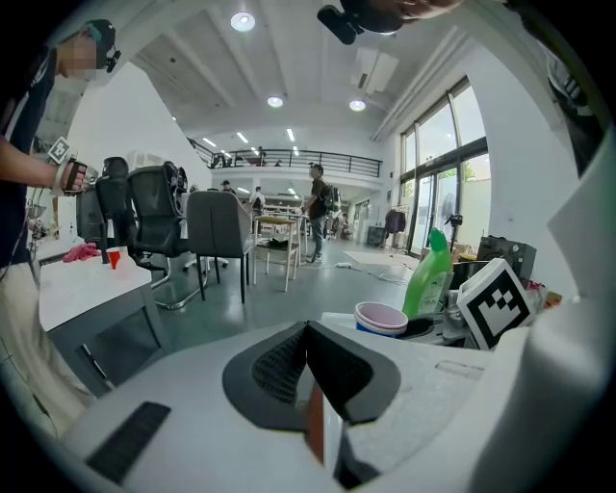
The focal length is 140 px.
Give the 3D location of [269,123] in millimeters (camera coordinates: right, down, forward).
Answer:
(-1597, -5111, 4912)

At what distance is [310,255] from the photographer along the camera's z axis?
8.799 ft

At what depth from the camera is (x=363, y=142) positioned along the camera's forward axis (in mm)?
4820

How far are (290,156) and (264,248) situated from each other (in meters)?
5.33

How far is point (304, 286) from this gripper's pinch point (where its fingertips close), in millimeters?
1422

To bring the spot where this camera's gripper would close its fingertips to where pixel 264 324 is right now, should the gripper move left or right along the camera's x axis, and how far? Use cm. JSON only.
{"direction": "left", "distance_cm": 29.3}

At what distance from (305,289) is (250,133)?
7.09 meters

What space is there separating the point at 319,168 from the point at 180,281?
2.44 meters

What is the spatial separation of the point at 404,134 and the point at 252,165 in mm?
5851

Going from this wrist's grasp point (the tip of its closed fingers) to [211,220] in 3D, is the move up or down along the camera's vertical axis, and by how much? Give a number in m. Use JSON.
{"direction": "up", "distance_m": 0.206}

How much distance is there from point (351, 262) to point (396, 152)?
4234 millimetres

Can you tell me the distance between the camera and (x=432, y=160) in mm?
2600

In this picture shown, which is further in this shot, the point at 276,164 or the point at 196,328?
the point at 276,164

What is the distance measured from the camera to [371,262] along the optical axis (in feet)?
8.90

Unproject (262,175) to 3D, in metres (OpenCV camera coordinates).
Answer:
(-1.725, -2.703, 5.129)

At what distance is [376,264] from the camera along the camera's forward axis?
2.60 m

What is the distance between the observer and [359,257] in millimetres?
2990

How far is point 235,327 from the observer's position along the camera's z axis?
793 millimetres

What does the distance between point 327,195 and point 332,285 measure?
1378 mm

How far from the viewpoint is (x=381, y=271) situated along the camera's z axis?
2.23m

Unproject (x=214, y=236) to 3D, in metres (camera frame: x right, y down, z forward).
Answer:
(-0.582, -0.062, 0.820)

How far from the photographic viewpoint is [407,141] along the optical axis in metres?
3.64

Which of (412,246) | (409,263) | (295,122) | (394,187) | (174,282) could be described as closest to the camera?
(174,282)

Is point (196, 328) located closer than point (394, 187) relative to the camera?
Yes

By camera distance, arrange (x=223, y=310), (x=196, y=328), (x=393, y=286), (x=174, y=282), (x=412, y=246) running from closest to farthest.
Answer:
(x=196, y=328) → (x=223, y=310) → (x=174, y=282) → (x=393, y=286) → (x=412, y=246)

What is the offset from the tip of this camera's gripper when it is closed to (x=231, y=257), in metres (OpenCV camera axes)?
(-0.513, 0.022, 0.794)

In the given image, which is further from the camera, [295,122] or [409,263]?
[295,122]
